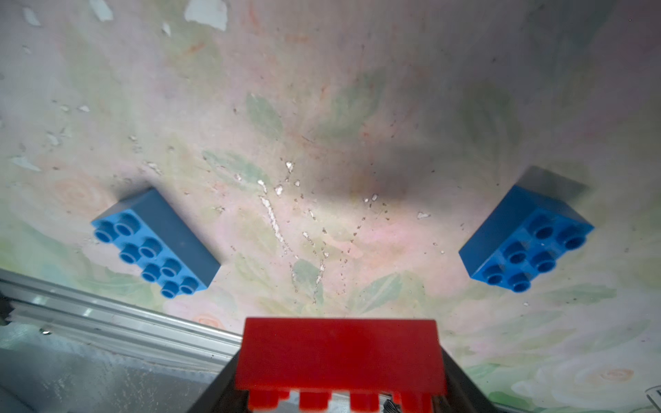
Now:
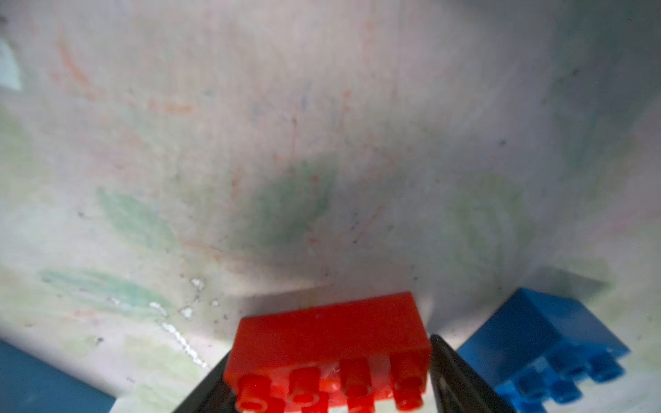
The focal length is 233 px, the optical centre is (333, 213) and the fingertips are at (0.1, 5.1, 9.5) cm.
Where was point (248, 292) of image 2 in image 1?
[319, 175]
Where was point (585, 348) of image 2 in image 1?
[555, 219]
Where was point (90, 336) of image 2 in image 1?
[217, 206]
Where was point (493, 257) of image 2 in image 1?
[491, 154]
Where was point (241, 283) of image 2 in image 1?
[316, 167]
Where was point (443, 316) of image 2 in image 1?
[453, 209]
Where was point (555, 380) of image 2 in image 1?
[531, 245]
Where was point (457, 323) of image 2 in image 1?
[464, 217]
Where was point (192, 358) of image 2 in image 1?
[275, 232]
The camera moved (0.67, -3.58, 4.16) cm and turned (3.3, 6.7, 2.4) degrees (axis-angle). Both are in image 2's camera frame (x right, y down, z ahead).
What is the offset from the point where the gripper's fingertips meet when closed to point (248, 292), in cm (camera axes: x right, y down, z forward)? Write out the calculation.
Match in image 1: (319, 175)
Lens distortion: small, but non-square pixels can throw off triangulation
Depth ≈ 7.9 cm
Right of the camera ≈ -2.9 cm
Down from the camera ≈ 2.5 cm
From the fingertips = (right, down, depth) − fingertips = (-2.9, 2.5, 7.9) − (0.1, 5.1, 9.5) = (-3.0, -2.6, -1.6) cm
Between the fingers? no
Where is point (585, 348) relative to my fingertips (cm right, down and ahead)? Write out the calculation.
Match in image 1: (555, 219)
Lens distortion: small
With the camera's turn undone = (555, 219) rotated by (-3.3, -6.7, -2.4) degrees = (509, 223)
Disparity in y = 223 − 348 = -125 px
Pixels from centre = 223 − 213 = 10 px
Depth = (focal length × move down − pixels from centre × move ahead) / disparity = (233 × (-3.58) − 10 × 4.16) / (-125) = (-834.14 − 41.6) / (-125) = -875.74 / (-125) = 7.0 cm
Right of the camera ≈ 7.6 cm
Down from the camera ≈ 3.8 cm
From the fingertips = (right, down, depth) − fingertips = (7.6, 3.8, 7.0) − (0.1, 5.1, 9.5) = (7.5, -1.3, -2.5) cm
Between the fingers? no
